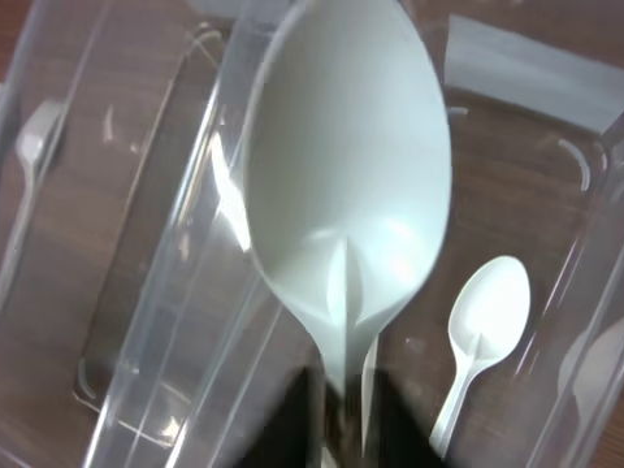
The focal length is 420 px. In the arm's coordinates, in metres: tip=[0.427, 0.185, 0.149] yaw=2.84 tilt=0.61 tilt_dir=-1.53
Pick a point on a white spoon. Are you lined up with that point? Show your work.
White spoon: at (347, 195)
Going straight down, the gripper lands at: (342, 387)
Gap right in the picture ≈ 0.004 m
Gap up in the picture ≈ 0.041 m
Picture right, in the arm's axes = (cos(yaw), sin(yaw)) = (cos(2.84), sin(2.84)) = (-0.955, 0.297)
Picture up, in the arm's axes = (-sin(yaw), cos(yaw)) = (-0.297, -0.955)
Move = gap right * picture right + gap up * picture up = 0.004 * (-0.955, 0.297) + 0.041 * (-0.297, -0.955) = (-0.016, -0.038) m
New position = tip + move = (0.427, 0.185) + (-0.016, -0.038) = (0.411, 0.147) m
Distance to move = sqrt((-0.016)^2 + (-0.038)^2) = 0.041 m
Lined up (within 0.02 m)? 0.041 >= 0.02, so no
